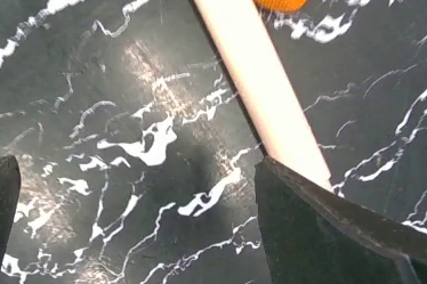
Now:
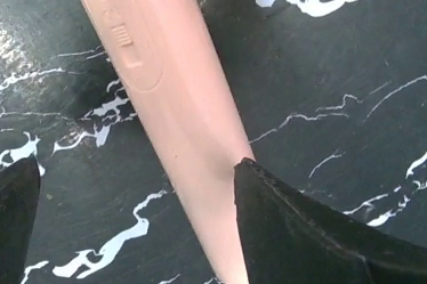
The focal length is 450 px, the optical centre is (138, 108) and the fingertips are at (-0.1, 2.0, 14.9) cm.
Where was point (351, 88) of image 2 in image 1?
[351, 80]
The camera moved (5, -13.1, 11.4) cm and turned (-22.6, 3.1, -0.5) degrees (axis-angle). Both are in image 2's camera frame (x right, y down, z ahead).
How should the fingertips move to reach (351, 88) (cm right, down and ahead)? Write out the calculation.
In image 1: (351, 80)
Lens distortion: small
Corrected for the turn = (351, 80) rotated by (22.6, -3.1, 0.5) degrees = (344, -108)
Parallax in y = -108 - 88 = -196 px
Pixels from centre = -108 - 108 = -216 px
Depth = (focal length * move down - pixels from centre * move ahead) / parallax = (450 * (-13.1) - (-216) * 11.4) / (-196) = (-5895 - (-2462.4)) / (-196) = -3432.6 / (-196) = 17.5 cm
Right of the camera = (x - centre x) * depth / focal length = (351 - 138) * 17.5 / 450 = 8.3 cm
Down from the camera = (y - centre y) * depth / focal length = (88 - 108) * 17.5 / 450 = -0.8 cm
Offset = (right, down, depth) - fingertips = (8.3, -0.8, 17.5) - (-0.1, 2.0, 14.9) = (8.4, -2.8, 2.6) cm
Between the fingers? no
